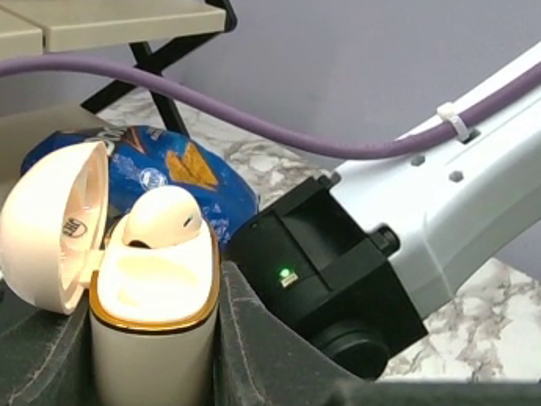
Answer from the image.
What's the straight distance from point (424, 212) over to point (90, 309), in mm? Just about 174mm.
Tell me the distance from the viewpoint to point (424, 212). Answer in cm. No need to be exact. The depth is 25cm.
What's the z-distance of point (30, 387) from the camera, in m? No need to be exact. Maybe 0.07m.
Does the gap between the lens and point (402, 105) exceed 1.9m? Nope.
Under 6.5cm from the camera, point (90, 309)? Nope.
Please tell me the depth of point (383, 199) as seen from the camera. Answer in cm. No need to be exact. 26cm or so.
